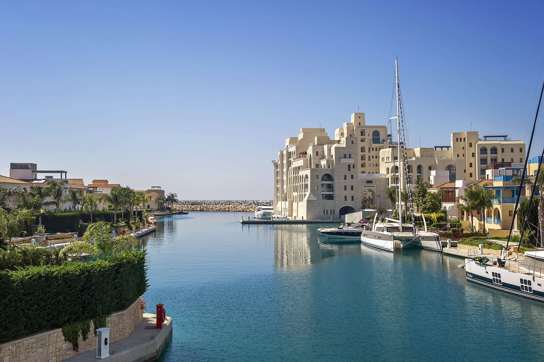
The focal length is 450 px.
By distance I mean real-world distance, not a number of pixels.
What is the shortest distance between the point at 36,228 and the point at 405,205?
5708 cm

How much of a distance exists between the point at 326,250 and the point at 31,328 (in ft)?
152

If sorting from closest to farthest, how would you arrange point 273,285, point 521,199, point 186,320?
point 186,320
point 273,285
point 521,199

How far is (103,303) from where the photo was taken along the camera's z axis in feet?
60.8

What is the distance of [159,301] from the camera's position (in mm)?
30797

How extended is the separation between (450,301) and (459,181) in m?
52.8

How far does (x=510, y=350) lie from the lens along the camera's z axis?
71.7ft

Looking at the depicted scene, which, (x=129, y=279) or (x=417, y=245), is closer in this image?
(x=129, y=279)

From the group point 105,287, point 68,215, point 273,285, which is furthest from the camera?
point 68,215

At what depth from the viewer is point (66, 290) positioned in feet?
56.9

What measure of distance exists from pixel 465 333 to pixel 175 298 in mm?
18712

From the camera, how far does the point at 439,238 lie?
5459 centimetres

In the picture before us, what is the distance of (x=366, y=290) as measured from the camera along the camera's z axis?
34.7 m

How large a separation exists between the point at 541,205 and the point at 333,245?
1163 inches

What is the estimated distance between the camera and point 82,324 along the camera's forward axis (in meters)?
17.7

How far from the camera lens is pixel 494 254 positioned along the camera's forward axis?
42594 mm

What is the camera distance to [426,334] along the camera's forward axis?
24.1 metres

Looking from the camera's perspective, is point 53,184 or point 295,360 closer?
point 295,360

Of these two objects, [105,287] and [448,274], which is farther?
[448,274]

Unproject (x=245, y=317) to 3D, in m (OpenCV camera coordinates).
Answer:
(-1.57, 8.15, 27.05)

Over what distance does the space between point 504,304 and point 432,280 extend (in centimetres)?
833

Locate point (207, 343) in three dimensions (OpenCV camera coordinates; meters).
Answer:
(-3.23, 8.07, 22.64)

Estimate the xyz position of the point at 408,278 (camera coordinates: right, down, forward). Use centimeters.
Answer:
(1183, 840, 3931)
